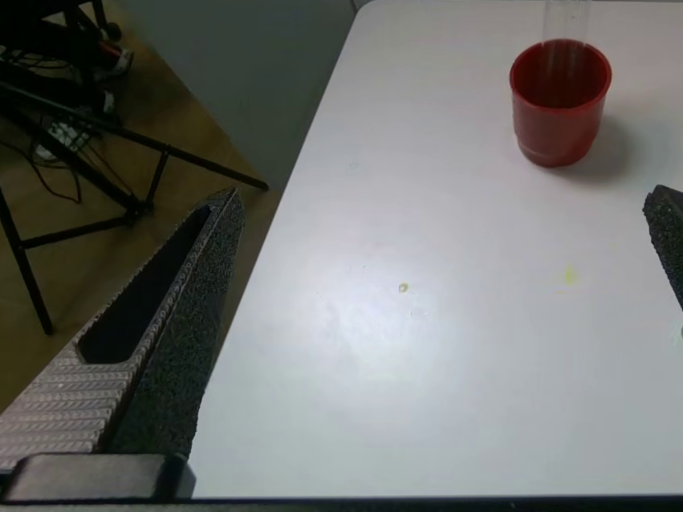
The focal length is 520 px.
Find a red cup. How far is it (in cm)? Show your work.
Pixel: (556, 95)
Edges: (560, 39), (560, 165)
Span in pixels = 165 - 39 = 126 px
True span ≈ 10.9 cm
Depth = focal length * true span / span in pixels = 520 * 10.9 / 126 = 45.0 cm
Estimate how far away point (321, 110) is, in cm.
58.8
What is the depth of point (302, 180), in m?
0.545
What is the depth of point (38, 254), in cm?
162.6
